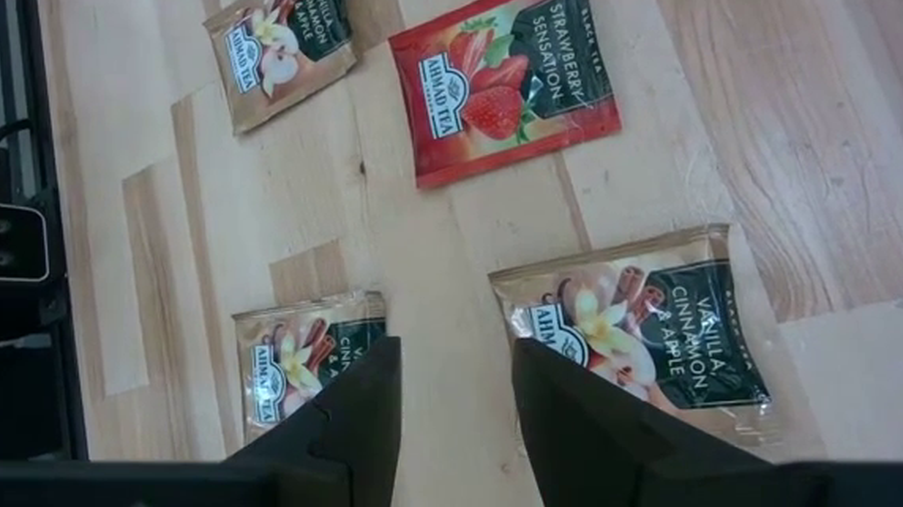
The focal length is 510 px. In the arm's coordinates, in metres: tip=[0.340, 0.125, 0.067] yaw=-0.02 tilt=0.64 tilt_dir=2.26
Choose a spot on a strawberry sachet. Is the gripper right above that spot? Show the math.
Strawberry sachet: pixel (499, 65)
Spot straight below the gripper: (536, 343)
Offset right in the image ≈ -0.010 m
Offset up in the image ≈ 0.101 m
Image right, in the arm's axes = (cos(yaw), sin(yaw)) = (cos(-0.02), sin(-0.02)) = (1.000, -0.020)
Image up, in the arm's axes = (-sin(yaw), cos(yaw)) = (0.020, 1.000)
Move = offset right × image right + offset up × image up = -0.010 × (1.000, -0.020) + 0.101 × (0.020, 1.000) = (-0.008, 0.101) m
Target = tip + move = (0.340, 0.125) + (-0.008, 0.101) = (0.332, 0.226) m
Distance to move = √((-0.008)² + 0.101²) = 0.101 m
Lined up (within 0.02 m)? 0.101 ≥ 0.02, so no
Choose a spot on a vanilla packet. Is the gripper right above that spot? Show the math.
Vanilla packet: pixel (278, 32)
Spot straight below the gripper: (536, 343)
Offset right in the image ≈ -0.113 m
Offset up in the image ≈ 0.139 m
Image right, in the arm's axes = (cos(yaw), sin(yaw)) = (cos(-0.02), sin(-0.02)) = (1.000, -0.020)
Image up, in the arm's axes = (-sin(yaw), cos(yaw)) = (0.020, 1.000)
Move = offset right × image right + offset up × image up = -0.113 × (1.000, -0.020) + 0.139 × (0.020, 1.000) = (-0.110, 0.141) m
Target = tip + move = (0.340, 0.125) + (-0.110, 0.141) = (0.230, 0.266) m
Distance to move = √((-0.110)² + 0.141²) = 0.179 m
Lined up (within 0.02 m)? 0.179 ≥ 0.02, so no
